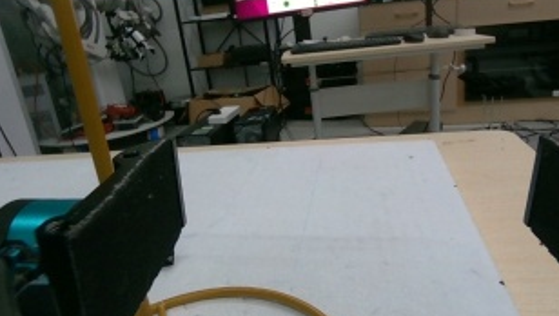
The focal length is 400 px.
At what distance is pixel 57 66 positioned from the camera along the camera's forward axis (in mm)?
2617

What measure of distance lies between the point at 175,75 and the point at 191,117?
73.4 cm

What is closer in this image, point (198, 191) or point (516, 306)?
point (516, 306)

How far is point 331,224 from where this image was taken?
302 mm

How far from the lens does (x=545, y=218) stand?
8.5cm

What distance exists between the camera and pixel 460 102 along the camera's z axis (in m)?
2.456

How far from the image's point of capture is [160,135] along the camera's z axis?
3.140 metres

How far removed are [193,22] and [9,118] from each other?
170.9 centimetres

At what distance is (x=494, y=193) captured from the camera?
0.324 m

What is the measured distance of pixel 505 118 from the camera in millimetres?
2421

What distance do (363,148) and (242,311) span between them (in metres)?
0.267

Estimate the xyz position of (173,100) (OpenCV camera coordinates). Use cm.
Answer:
(-92.9, -50.9, 354.9)

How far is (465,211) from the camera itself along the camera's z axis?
290 mm

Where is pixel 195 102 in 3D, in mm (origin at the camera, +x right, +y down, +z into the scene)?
(-604, -404, 2898)

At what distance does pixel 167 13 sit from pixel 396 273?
3.509m

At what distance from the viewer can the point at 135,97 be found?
3418 mm

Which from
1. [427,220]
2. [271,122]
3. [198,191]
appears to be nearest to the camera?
[427,220]

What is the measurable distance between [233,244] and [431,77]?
1.801 m

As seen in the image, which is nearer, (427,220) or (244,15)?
(427,220)

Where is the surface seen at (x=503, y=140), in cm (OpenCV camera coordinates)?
(27.0, -2.1, 45.3)

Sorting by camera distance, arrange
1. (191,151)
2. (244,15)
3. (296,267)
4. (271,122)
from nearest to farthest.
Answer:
(296,267)
(191,151)
(244,15)
(271,122)

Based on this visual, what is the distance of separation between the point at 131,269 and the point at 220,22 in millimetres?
3614

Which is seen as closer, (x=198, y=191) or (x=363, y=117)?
(x=198, y=191)
